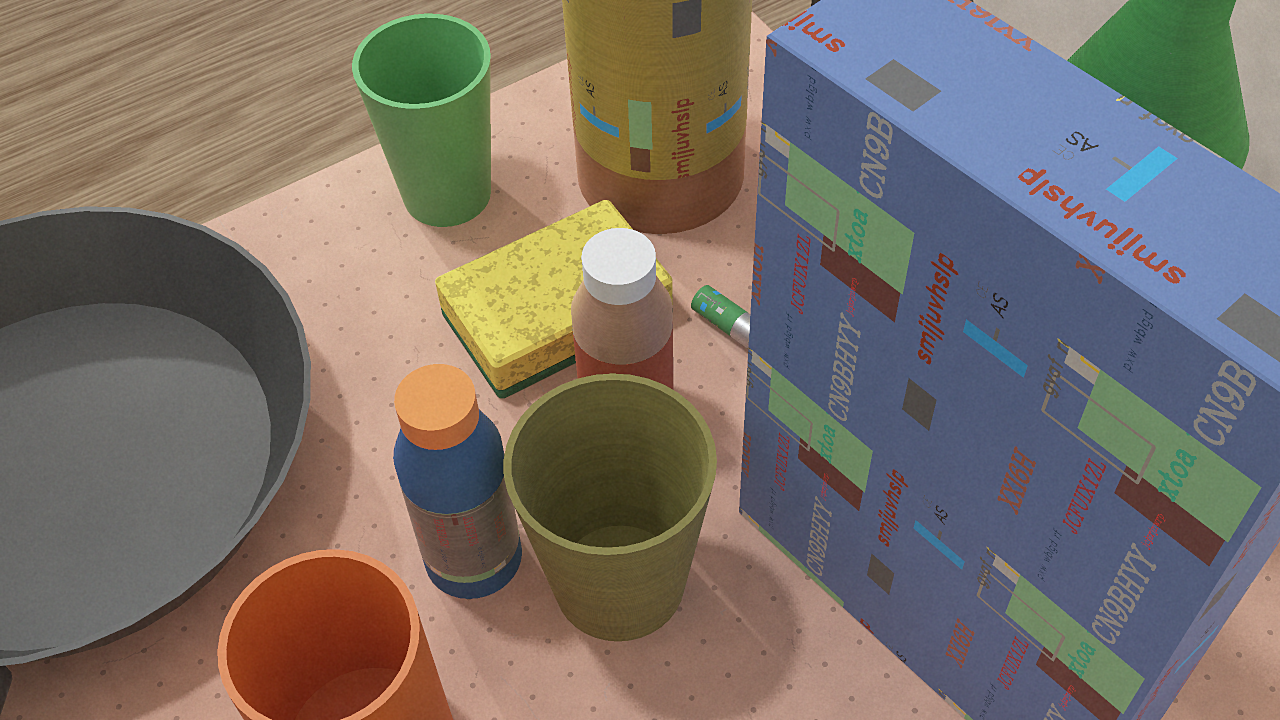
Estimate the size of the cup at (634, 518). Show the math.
Physical span ≈ 10.6 cm
Edge pixels: (572, 381), (675, 609)
Apparent span = √((675 − 572)² + (609 − 381)²) = 250 px
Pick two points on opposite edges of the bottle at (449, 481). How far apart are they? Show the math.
Physical span ≈ 3.9 cm
Edge pixels: (402, 491), (503, 471)
Apparent span = √((503 − 402)² + (491 − 471)²) = 103 px
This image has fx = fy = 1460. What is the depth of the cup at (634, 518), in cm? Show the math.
Distance from the camera = focal length × physical span ÷ apparent span = 1460 × 10.6 ÷ 250 = 61.9 cm
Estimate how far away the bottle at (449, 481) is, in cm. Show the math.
Distance from the camera = focal length × physical span ÷ apparent span = 1460 × 3.9 ÷ 103 = 55.3 cm
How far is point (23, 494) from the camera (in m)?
0.658
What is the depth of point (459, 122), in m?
0.688
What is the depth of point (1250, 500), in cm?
37.8
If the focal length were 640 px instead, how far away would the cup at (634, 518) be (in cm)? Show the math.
Distance from the camera = focal length × physical span ÷ apparent span = 640 × 10.6 ÷ 250 = 27.1 cm
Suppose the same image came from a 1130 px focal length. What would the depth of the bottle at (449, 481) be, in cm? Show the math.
Distance from the camera = focal length × physical span ÷ apparent span = 1130 × 3.9 ÷ 103 = 42.8 cm
